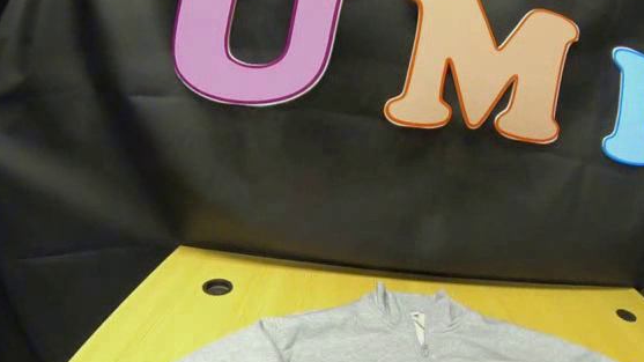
(1) Looking at this photo, is the yellow wooden table at 182,305 or the black cloth wall at 354,197 farther from where the picture was taken?
Solution: The black cloth wall
(2) What's the distance to point 611,85 from the camera position? A rough figure will do.
Solution: 50 cm
(3) farther from camera: point 449,181 or point 150,251?
Solution: Point 150,251
